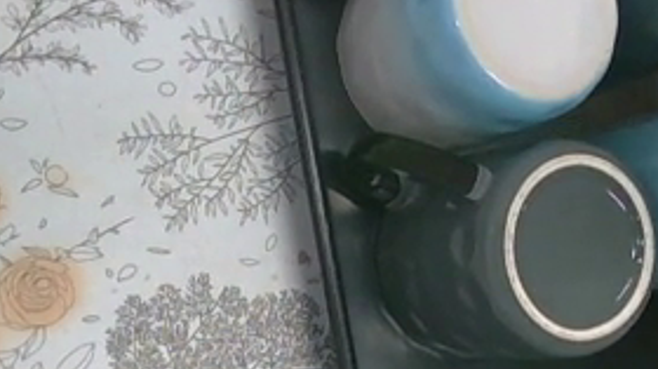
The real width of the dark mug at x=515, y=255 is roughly 0.079 meters.
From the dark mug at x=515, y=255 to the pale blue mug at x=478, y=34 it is 0.079 meters.
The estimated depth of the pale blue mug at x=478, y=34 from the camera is 0.323 meters.
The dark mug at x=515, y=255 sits 0.335 meters from the camera.
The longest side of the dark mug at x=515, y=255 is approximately 0.116 meters.
